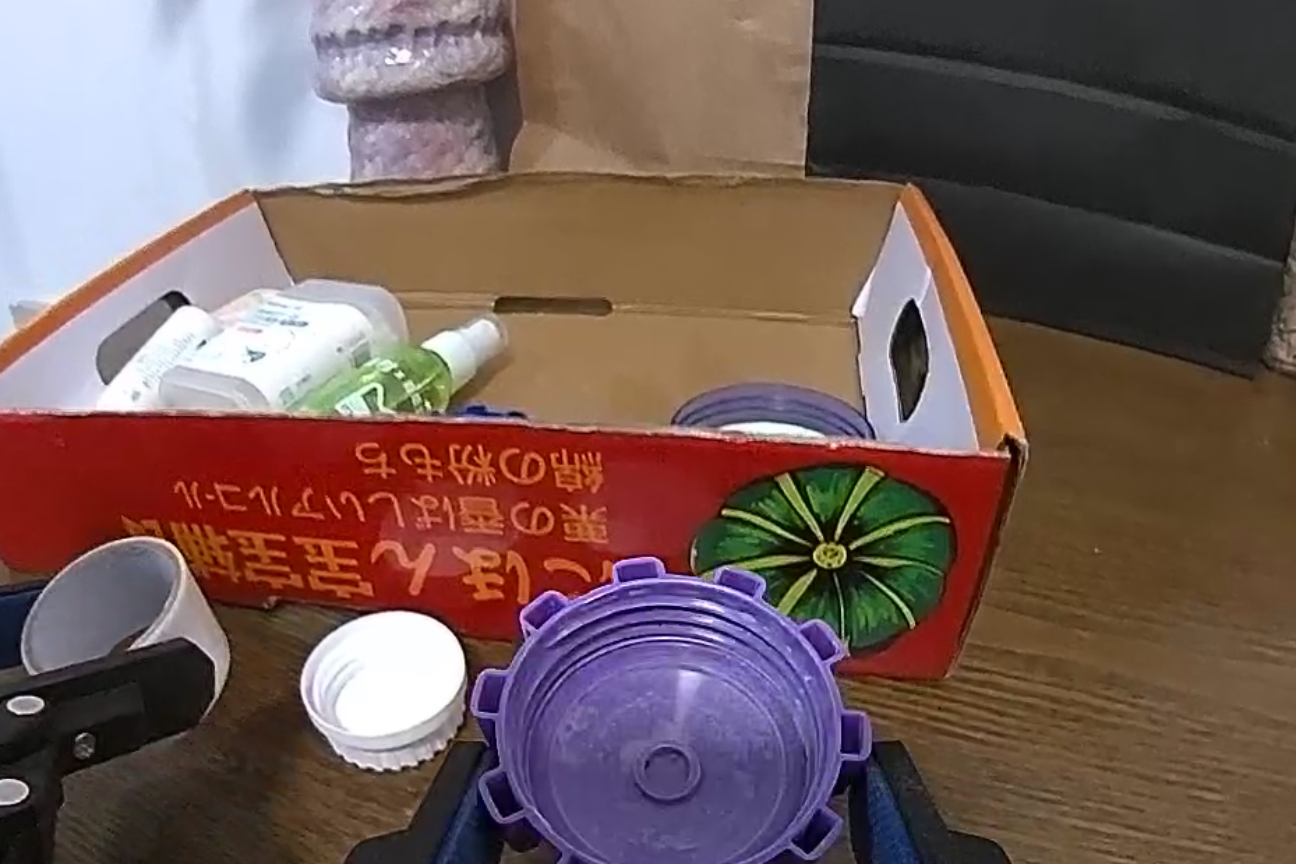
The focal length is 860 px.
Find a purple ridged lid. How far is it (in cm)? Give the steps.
Location: (671, 732)
Edge pixels: (480, 723), (865, 758)
Span in pixels = √((865 − 480)² + (758 − 723)²) = 387 px
Real span ≈ 5.1 cm
Distance = focal length × real span ÷ span in pixels = 860 × 5.1 ÷ 387 = 11.3 cm
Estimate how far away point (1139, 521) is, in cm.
26.5
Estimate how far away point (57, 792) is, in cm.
10.4
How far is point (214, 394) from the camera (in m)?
0.261
